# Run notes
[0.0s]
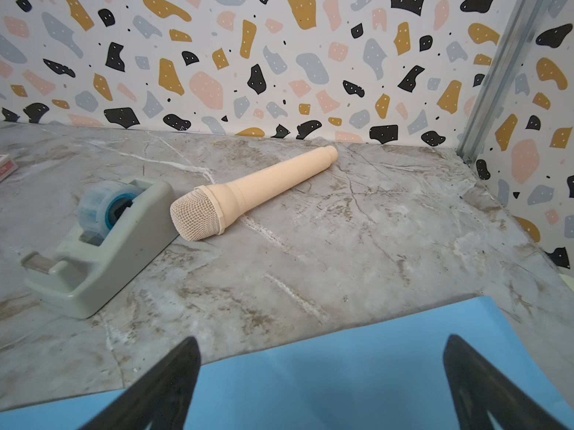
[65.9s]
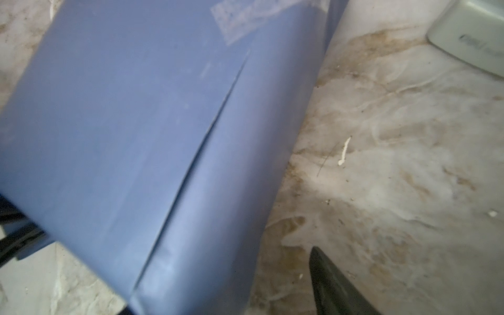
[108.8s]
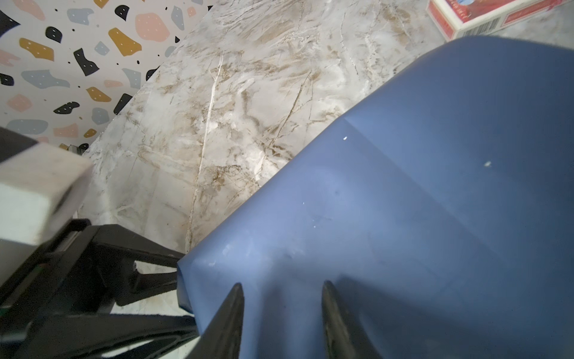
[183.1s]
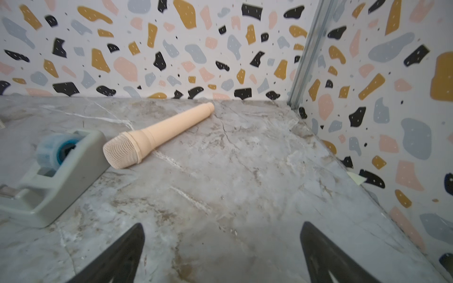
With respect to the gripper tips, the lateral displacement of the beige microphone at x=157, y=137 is 11 cm to the left.
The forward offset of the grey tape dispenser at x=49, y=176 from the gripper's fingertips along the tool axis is 9 cm.
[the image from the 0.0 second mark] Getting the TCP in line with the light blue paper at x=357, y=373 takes 3 cm to the right and 9 cm down.
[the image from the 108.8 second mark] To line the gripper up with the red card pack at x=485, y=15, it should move 17 cm to the right and 13 cm up.
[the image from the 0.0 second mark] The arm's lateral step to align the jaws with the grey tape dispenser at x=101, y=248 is 18 cm to the left.
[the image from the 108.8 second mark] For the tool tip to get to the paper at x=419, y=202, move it 6 cm to the right, 4 cm up and 1 cm forward.
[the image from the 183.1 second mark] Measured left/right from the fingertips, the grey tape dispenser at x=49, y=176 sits 21 cm to the left.
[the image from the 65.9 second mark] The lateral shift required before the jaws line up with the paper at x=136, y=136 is 3 cm to the left.
